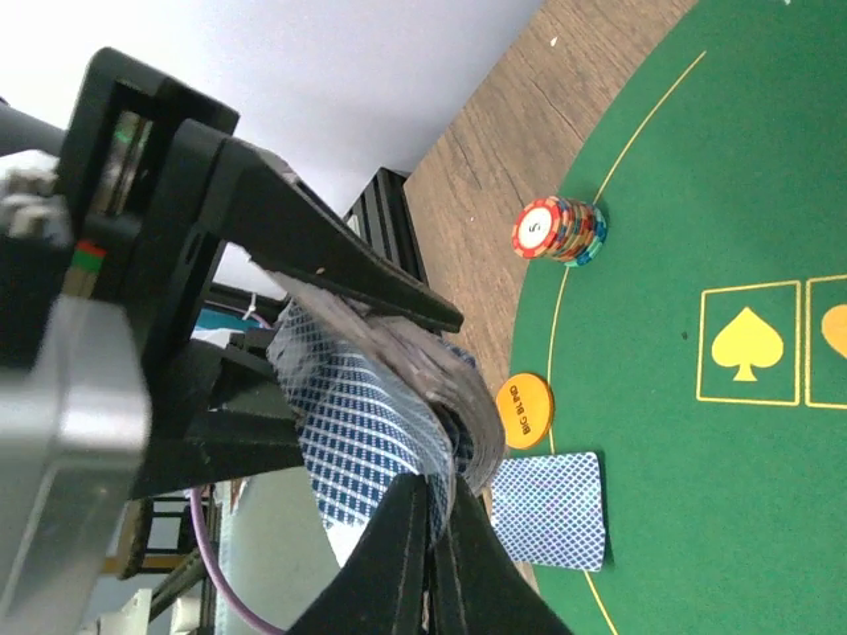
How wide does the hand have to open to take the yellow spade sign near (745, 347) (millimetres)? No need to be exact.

About 26 millimeters.

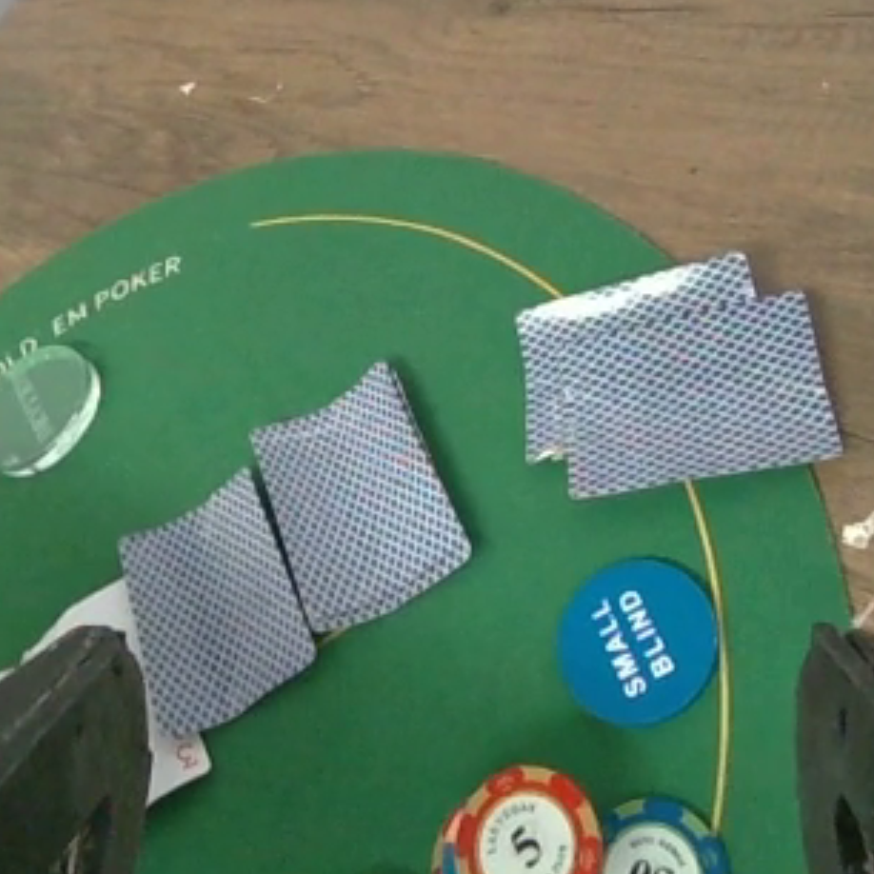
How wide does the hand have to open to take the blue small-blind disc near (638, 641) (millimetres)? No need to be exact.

About 47 millimeters.

